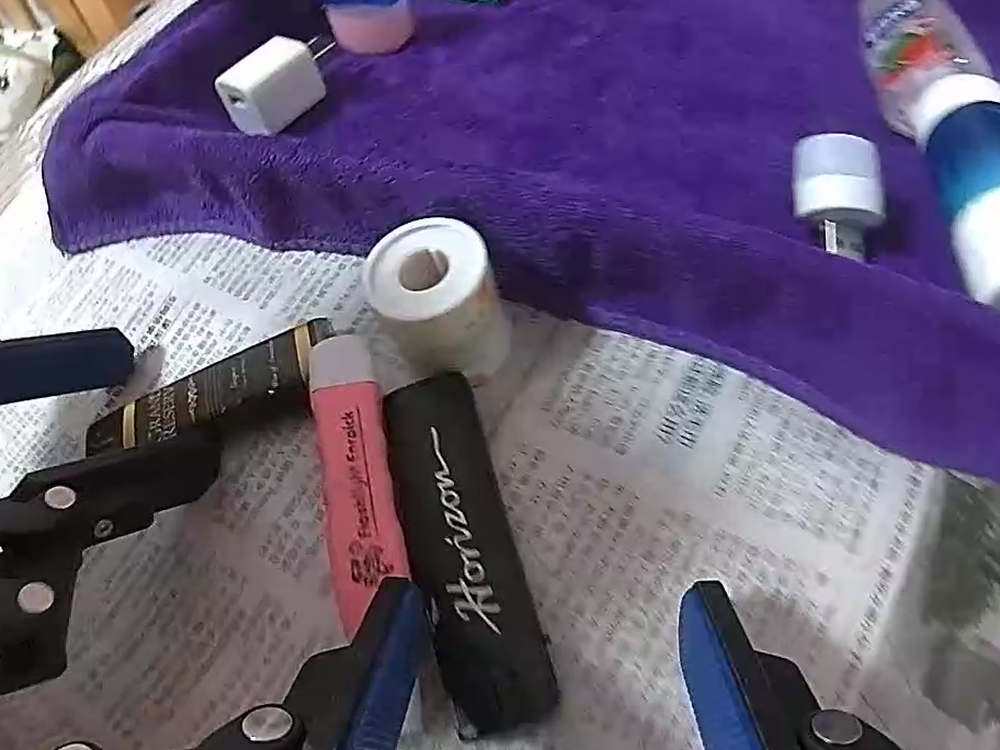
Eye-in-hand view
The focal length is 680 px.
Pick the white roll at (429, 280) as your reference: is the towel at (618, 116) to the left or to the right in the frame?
right
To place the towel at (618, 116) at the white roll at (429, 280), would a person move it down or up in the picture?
down
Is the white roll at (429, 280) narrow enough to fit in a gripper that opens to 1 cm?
nope
